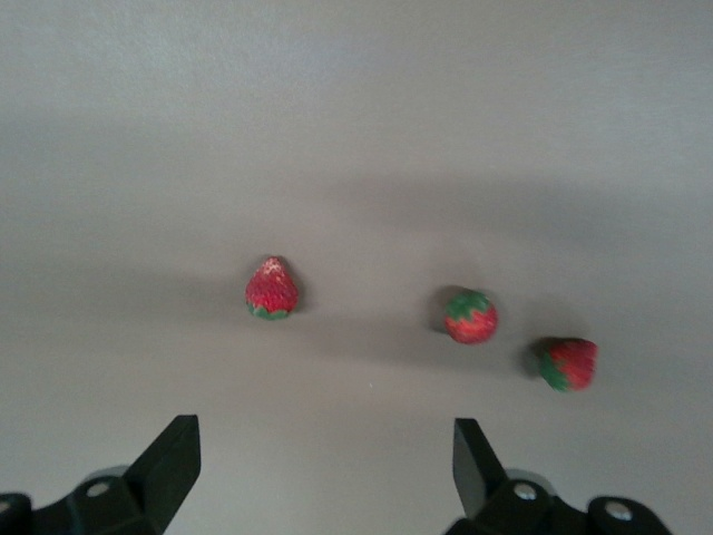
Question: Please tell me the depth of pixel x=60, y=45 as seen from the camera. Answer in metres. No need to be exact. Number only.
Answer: 0.23

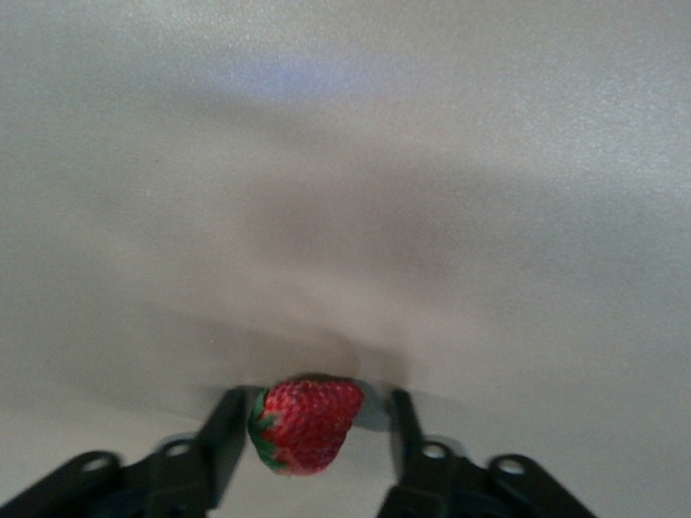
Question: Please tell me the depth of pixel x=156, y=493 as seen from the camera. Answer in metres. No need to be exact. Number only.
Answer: 0.09

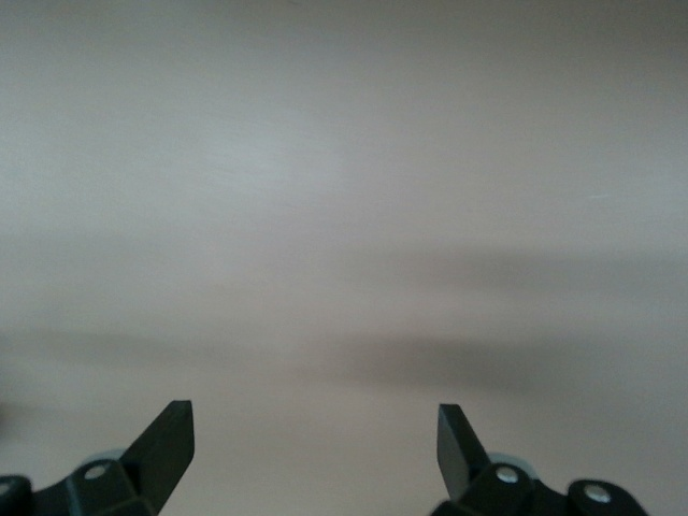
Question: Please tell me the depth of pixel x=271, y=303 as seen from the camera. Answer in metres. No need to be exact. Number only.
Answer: 0.34

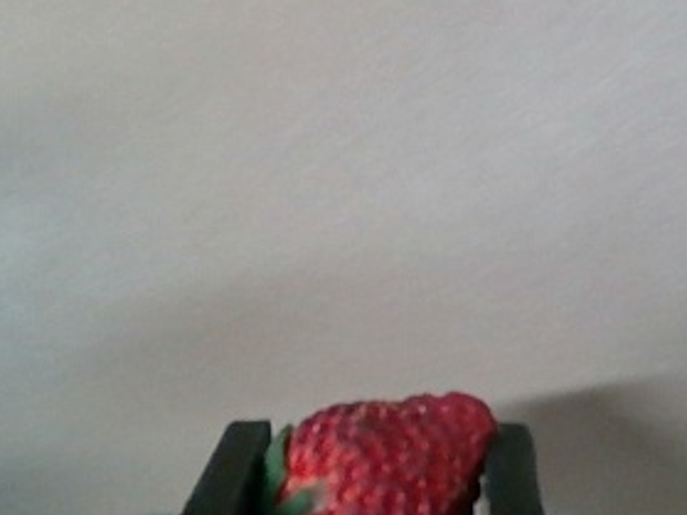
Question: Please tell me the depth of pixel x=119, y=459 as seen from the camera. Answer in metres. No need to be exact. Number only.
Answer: 0.26

